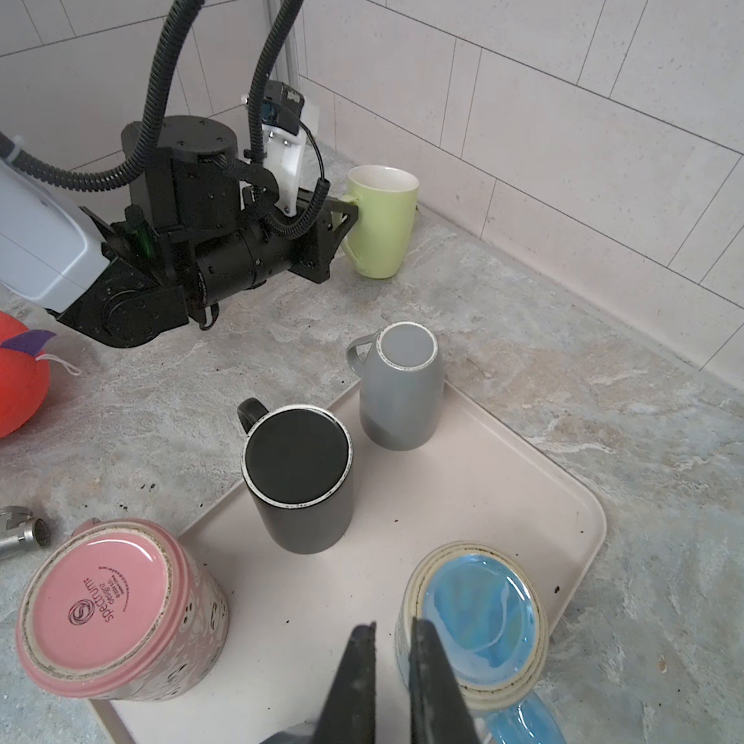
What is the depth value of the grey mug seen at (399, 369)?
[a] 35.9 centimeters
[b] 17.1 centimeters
a
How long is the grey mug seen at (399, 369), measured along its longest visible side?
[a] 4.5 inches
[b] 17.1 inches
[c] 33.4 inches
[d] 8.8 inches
a
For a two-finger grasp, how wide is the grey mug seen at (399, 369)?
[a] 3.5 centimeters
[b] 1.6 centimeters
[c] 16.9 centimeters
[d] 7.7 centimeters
d
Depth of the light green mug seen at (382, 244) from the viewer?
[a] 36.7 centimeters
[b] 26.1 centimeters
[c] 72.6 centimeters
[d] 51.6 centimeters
d
